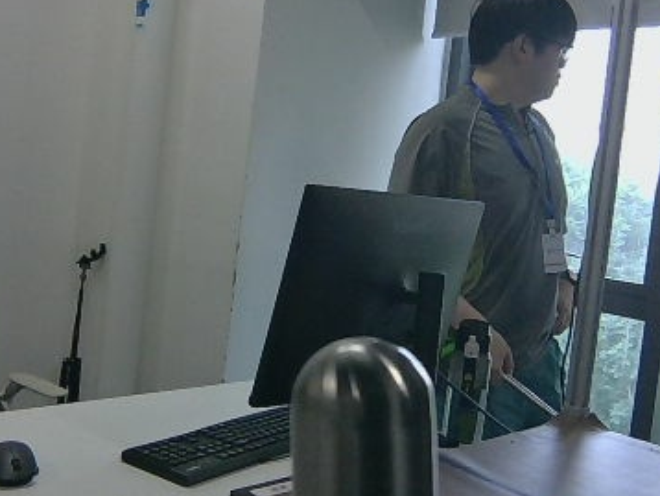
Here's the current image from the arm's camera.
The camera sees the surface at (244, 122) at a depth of 2.44 m.
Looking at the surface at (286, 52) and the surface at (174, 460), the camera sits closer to the surface at (174, 460).
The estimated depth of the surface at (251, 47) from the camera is 2.43 m.
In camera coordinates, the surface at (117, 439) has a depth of 1.38 m.
